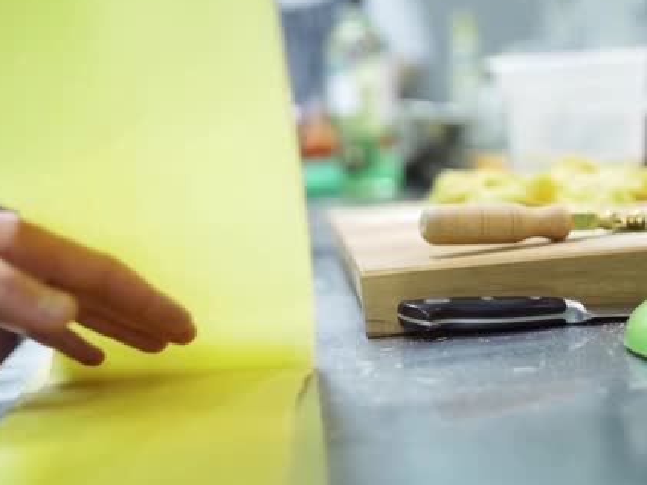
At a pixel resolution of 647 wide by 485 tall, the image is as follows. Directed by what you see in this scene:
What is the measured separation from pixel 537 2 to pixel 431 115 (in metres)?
0.46

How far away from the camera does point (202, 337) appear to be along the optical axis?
0.68m

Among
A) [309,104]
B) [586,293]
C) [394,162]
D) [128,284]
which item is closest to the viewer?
[128,284]

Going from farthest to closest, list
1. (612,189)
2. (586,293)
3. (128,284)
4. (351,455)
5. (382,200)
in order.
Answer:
(382,200) → (612,189) → (586,293) → (128,284) → (351,455)

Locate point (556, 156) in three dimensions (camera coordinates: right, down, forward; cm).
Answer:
(34, -12, 148)

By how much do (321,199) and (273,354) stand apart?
162 cm

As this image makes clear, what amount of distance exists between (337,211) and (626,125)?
47 centimetres

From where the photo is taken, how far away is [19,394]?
68 cm

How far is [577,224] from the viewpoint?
0.83m

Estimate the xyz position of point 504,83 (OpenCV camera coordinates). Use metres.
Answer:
(0.26, -0.23, 1.49)

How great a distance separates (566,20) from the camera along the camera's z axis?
2.31m

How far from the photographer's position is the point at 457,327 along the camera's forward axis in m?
0.72

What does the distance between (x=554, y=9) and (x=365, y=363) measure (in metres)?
1.91

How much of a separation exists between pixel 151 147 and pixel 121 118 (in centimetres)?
3

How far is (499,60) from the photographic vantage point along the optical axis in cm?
158

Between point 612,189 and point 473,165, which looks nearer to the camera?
point 612,189

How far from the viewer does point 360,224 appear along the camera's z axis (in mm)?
1052

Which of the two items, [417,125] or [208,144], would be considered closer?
[208,144]

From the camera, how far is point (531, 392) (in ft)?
1.87

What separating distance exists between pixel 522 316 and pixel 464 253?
0.09m

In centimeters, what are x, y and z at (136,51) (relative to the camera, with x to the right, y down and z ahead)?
(-12, -12, 63)

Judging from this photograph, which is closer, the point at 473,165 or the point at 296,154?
the point at 296,154

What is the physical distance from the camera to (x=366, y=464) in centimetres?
47
